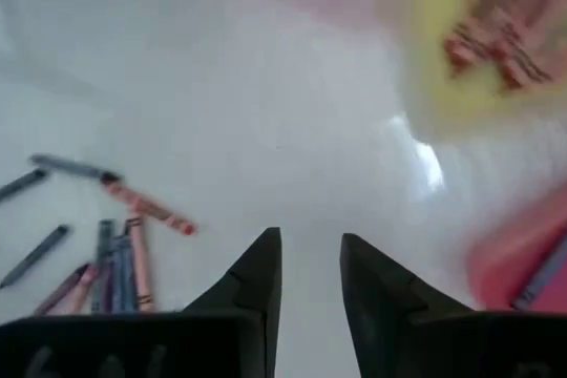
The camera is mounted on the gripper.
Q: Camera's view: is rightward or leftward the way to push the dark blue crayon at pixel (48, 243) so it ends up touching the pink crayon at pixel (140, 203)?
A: rightward
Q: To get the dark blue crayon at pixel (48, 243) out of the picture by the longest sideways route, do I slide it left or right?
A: right
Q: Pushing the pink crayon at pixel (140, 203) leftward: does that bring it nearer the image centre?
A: no
